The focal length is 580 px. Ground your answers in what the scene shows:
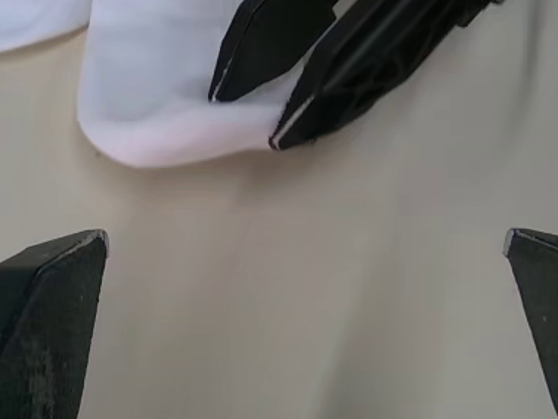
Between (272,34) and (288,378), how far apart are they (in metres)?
0.102

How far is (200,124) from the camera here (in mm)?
165

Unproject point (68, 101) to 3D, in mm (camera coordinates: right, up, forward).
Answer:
(-71, 37, 193)

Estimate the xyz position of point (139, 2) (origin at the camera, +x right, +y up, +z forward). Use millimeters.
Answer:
(-54, 81, 223)

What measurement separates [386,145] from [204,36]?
0.080 meters

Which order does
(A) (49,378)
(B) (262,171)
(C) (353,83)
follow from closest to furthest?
(A) (49,378) < (C) (353,83) < (B) (262,171)

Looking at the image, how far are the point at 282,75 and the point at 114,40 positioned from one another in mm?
68

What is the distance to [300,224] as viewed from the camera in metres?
0.178

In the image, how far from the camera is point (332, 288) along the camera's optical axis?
0.554 ft

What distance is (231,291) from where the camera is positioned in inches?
6.44

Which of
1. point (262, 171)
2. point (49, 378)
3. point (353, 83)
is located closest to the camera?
point (49, 378)

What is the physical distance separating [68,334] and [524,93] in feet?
0.650

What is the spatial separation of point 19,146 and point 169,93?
5.1 centimetres

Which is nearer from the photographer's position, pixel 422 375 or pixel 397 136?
pixel 422 375

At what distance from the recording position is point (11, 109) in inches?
7.39

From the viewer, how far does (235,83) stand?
176mm

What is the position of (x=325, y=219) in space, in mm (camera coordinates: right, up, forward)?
(14, -3, 181)

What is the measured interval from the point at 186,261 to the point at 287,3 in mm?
86

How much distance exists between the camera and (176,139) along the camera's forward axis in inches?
6.58

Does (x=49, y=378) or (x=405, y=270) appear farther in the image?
(x=405, y=270)

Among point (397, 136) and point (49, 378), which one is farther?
point (397, 136)

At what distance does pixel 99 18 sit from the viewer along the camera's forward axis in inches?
8.44

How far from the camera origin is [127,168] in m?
0.181
